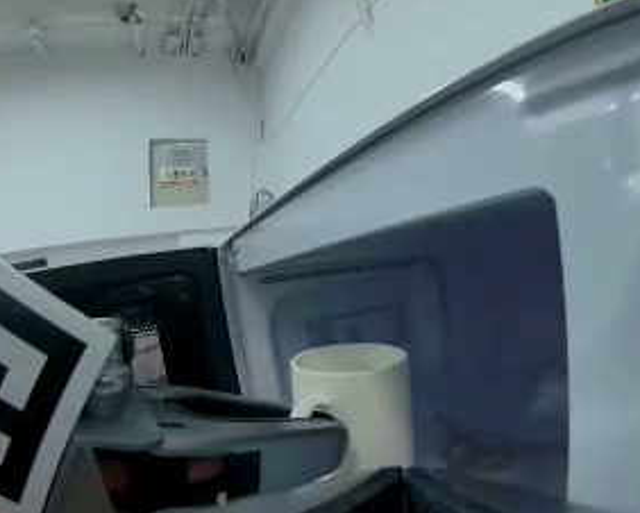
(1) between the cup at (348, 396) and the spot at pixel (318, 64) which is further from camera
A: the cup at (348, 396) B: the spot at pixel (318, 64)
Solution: B
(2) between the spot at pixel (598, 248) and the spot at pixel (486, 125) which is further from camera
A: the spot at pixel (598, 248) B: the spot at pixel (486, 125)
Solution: B
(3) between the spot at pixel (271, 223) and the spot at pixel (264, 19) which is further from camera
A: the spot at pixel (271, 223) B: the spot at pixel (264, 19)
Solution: B
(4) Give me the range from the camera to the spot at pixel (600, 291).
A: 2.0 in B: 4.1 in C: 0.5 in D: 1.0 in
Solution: A
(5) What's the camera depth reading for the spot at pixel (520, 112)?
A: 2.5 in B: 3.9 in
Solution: A
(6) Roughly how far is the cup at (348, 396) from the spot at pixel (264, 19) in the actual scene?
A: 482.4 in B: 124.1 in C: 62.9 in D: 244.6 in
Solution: B
